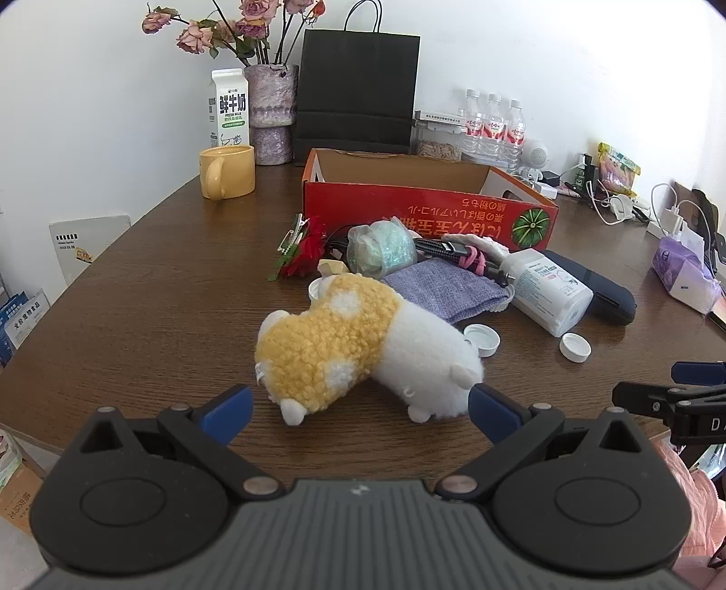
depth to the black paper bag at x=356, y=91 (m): 0.630
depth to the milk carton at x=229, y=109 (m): 0.581
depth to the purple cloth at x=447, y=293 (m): 0.266
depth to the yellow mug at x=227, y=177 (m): 0.485
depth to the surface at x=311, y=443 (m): 0.181
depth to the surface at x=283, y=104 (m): 0.636
